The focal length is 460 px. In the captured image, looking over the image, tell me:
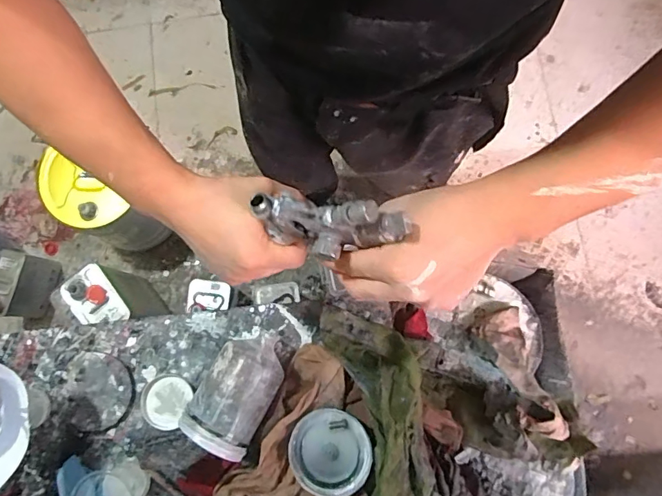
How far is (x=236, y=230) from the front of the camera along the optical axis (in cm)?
35.9

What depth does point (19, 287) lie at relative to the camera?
107.9 cm

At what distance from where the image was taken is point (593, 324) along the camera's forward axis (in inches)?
51.64

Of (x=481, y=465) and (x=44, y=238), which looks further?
(x=44, y=238)

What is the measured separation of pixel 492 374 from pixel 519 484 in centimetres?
20.0

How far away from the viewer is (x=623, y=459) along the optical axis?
4.198ft

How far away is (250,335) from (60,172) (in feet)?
2.29

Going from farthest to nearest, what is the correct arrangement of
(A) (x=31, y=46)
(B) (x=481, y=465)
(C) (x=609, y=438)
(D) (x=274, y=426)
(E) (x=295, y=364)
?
(C) (x=609, y=438), (B) (x=481, y=465), (E) (x=295, y=364), (D) (x=274, y=426), (A) (x=31, y=46)

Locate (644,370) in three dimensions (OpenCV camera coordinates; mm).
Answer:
(799, 315, 1300)

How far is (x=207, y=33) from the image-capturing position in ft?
4.52

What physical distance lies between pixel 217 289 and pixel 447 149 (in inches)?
27.64

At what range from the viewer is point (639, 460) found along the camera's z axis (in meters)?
1.28

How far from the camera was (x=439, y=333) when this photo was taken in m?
0.99

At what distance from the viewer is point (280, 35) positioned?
0.44 meters

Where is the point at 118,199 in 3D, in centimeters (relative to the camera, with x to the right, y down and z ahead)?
(-49.6, -11.3, 101.3)

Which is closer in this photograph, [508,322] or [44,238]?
[508,322]

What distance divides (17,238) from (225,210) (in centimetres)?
120.4

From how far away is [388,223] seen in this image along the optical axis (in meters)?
0.33

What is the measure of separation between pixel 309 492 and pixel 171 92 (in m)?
1.18

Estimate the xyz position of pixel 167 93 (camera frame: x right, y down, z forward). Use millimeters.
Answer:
(-494, -468, 1328)

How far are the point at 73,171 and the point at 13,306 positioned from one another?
1.311ft

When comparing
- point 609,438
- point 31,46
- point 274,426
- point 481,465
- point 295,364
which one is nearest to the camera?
point 31,46

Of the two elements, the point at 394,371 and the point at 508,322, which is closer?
the point at 394,371
